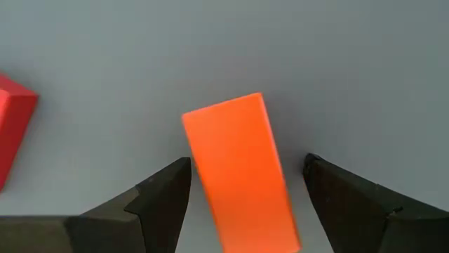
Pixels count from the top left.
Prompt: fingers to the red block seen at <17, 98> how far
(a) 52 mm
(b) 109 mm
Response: (b) 109 mm

